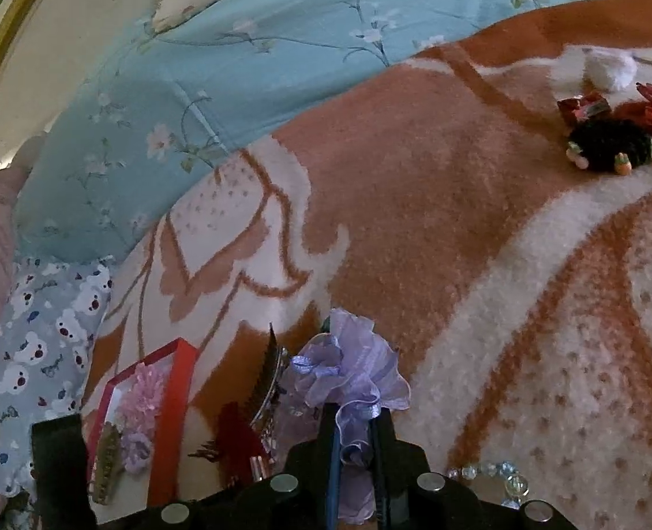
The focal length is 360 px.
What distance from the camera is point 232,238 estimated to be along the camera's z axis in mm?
486

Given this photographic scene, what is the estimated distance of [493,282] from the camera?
0.203m

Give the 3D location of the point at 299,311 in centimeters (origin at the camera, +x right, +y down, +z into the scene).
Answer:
(-2.6, 4.5, 34.6)

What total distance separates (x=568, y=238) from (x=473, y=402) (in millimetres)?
116

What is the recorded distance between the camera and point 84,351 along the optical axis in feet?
1.943

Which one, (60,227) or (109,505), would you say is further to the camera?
(60,227)

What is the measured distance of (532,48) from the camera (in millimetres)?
335

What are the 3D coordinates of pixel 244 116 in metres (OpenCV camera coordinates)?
(-0.125, -0.228, 0.505)

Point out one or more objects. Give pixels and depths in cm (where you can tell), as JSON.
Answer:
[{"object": "blue floral sheet", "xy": [287, 41], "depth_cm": 43.7}, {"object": "lilac organza scrunchie", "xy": [345, 376], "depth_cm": 12.0}, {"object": "white pompom", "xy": [610, 67]}]

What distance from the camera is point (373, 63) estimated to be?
0.449m

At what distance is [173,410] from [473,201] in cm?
34.1

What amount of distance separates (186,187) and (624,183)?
1.978 ft

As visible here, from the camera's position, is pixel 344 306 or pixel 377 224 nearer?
pixel 344 306

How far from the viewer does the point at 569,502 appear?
9.5cm

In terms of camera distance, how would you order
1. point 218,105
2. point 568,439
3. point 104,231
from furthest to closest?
point 104,231, point 218,105, point 568,439

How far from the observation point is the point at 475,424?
0.507ft

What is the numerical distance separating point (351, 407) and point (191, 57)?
53.3 centimetres

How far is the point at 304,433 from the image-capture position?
120 mm
